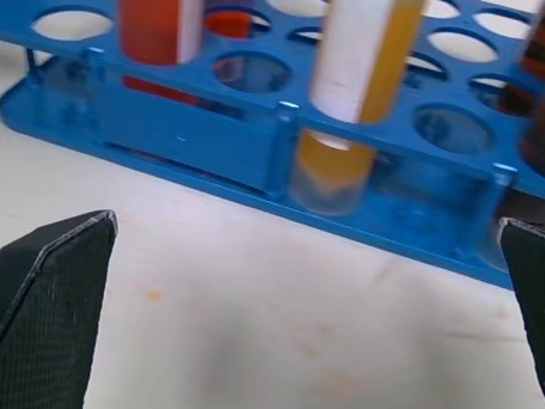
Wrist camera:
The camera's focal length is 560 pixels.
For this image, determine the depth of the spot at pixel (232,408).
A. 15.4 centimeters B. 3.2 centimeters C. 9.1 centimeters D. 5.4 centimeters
A
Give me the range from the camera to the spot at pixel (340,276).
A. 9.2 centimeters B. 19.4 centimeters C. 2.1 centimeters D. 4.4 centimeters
B
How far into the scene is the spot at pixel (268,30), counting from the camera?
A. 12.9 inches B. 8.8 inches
B
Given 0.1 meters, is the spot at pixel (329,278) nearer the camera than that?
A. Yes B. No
B
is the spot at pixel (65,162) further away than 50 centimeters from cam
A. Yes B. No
B
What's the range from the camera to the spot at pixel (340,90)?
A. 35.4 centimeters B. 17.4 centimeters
B
